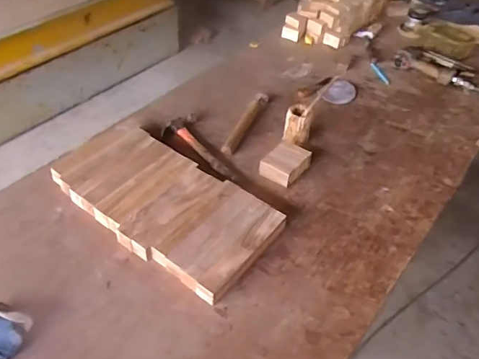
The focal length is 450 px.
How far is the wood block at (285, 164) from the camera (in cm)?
110.7
